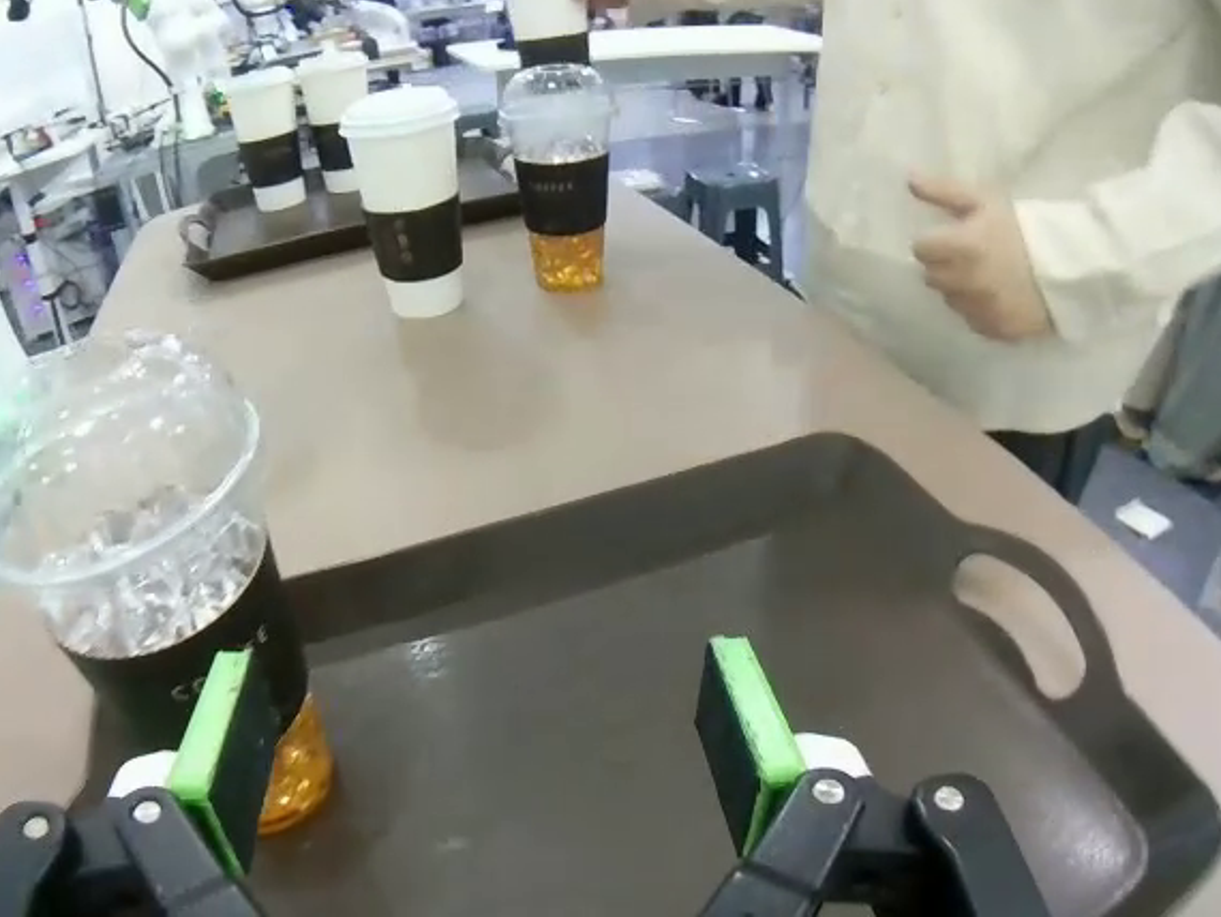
Input: Depth to the tray at pixel [506, 669], please. Measure in centimetres.
Output: 31 centimeters
Input: Depth to the white cup at pixel [335, 80], please. Measure in centimetres.
Output: 82 centimeters
Input: Depth to the iced cup at pixel [558, 103], please. Measure in centimetres.
Output: 53 centimeters
Input: how wide would u say the iced cup at pixel [558, 103] is
Measure in centimetres.
Output: 7 centimeters
